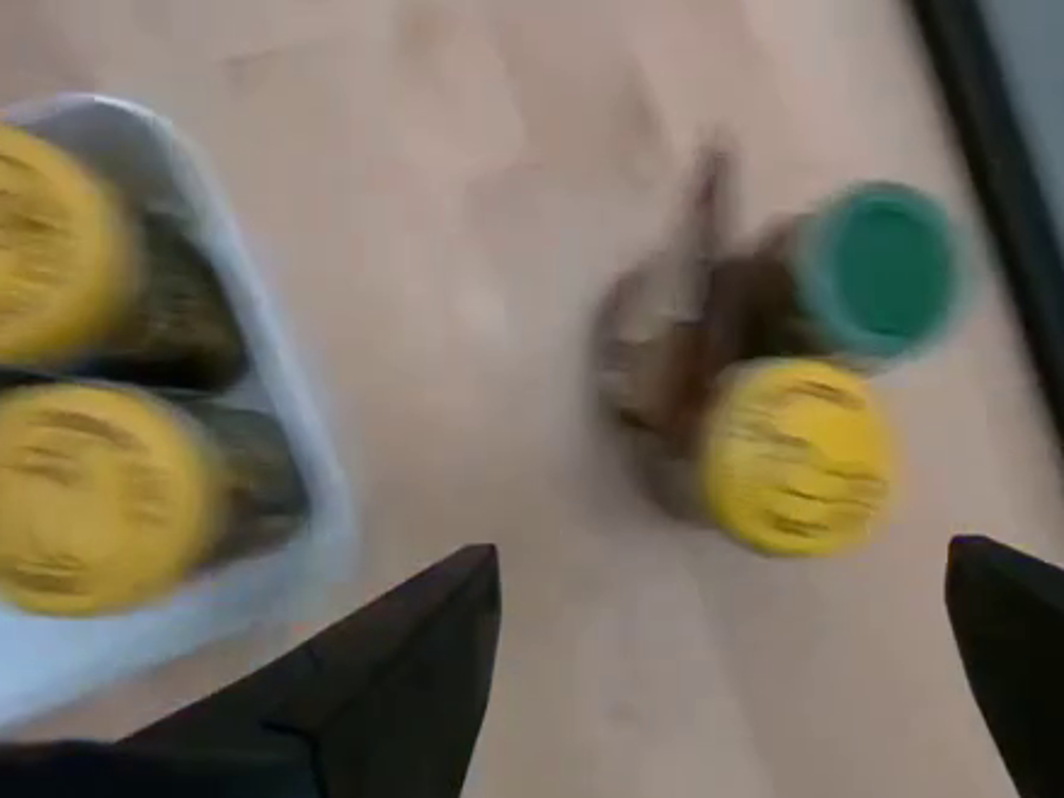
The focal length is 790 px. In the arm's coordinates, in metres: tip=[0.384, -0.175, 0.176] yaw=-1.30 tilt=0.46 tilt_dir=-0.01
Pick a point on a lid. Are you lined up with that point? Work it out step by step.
Lid: at (796, 440)
Going straight down, the gripper lands at: (604, 532)
Gap right in the picture ≈ 0.034 m
Gap up in the picture ≈ 0.025 m
Picture right, in the arm's axes = (cos(yaw), sin(yaw)) = (cos(-1.30), sin(-1.30)) = (0.267, -0.964)
Picture up, in the arm's axes = (-sin(yaw), cos(yaw)) = (0.964, 0.267)
Move = gap right * picture right + gap up * picture up = 0.034 * (0.267, -0.964) + 0.025 * (0.964, 0.267) = (0.033, -0.026) m
Goal = tip + move = (0.384, -0.175) + (0.033, -0.026) = (0.417, -0.201) m
Length of the move = sqrt(0.033^2 + (-0.026)^2) = 0.042 m
Lined up (within 0.02 m)? 0.042 >= 0.02, so no
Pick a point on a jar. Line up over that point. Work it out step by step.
Jar: at (32, 277)
Going straight down, the gripper lands at: (604, 532)
Gap right in the picture ≈ -0.126 m
Gap up in the picture ≈ 0.054 m
Picture right, in the arm's axes = (cos(yaw), sin(yaw)) = (cos(-1.30), sin(-1.30)) = (0.267, -0.964)
Picture up, in the arm's axes = (-sin(yaw), cos(yaw)) = (0.964, 0.267)
Move = gap right * picture right + gap up * picture up = -0.126 * (0.267, -0.964) + 0.054 * (0.964, 0.267) = (0.018, 0.136) m
Goal = tip + move = (0.384, -0.175) + (0.018, 0.136) = (0.402, -0.039) m
Length of the move = sqrt(0.018^2 + 0.136^2) = 0.137 m
Lined up before the move (within 0.02 m)? 0.137 >= 0.02, so no
